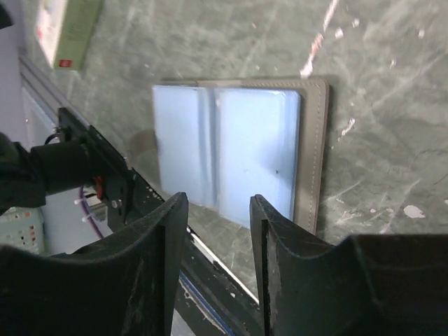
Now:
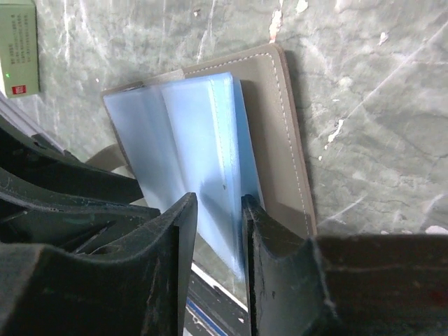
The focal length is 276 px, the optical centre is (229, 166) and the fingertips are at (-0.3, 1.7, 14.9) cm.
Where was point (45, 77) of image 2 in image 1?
[91, 57]
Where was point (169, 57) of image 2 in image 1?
[222, 55]
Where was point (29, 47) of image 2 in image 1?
[86, 29]
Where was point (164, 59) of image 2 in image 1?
[217, 56]
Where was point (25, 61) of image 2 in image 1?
[79, 39]
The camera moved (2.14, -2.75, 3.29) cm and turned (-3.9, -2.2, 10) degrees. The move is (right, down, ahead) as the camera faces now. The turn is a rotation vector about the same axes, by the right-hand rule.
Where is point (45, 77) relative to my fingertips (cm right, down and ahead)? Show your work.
In image 1: (91, 57)
Lens distortion: small
With the camera's turn undone = (91, 57) rotated by (3.9, 2.2, -10) degrees = (82, 62)
Shift in x = 82 - 45 = 37 px
Pixels from centre = 82 - 229 = -147 px
Depth = (focal length × move right - pixels from centre × move ahead) / shift = (276 × 2.14 - (-147) × 3.29) / 37 = (590.64 - (-483.63)) / 37 = 1074.27 / 37 = 29.0 cm
Right of the camera ≈ -19.7 cm
Down from the camera ≈ -9.4 cm
From the fingertips = (right, down, depth) - fingertips = (-19.7, -9.4, 29.0) - (-0.3, 1.7, 14.9) = (-19.4, -11.1, 14.1) cm
Between the fingers? no
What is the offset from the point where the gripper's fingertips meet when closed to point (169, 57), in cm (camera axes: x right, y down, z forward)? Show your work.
In image 1: (222, 55)
Lens distortion: small
With the camera's turn undone = (222, 55) rotated by (3.9, 2.2, -10) degrees = (211, 35)
Shift in x = 211 - 169 = 42 px
Pixels from centre = 211 - 229 = -18 px
Depth = (focal length × move right - pixels from centre × move ahead) / shift = (276 × 2.14 - (-18) × 3.29) / 42 = (590.64 - (-59.22)) / 42 = 649.86 / 42 = 15.5 cm
Right of the camera = (x - centre x) × depth / focal length = (169 - 229) × 15.5 / 276 = -3.4 cm
Down from the camera = (y - centre y) × depth / focal length = (57 - 166) × 15.5 / 276 = -6.1 cm
From the fingertips = (right, down, depth) - fingertips = (-3.4, -6.1, 15.5) - (-0.3, 1.7, 14.9) = (-3.1, -7.8, 0.6) cm
Between the fingers? no
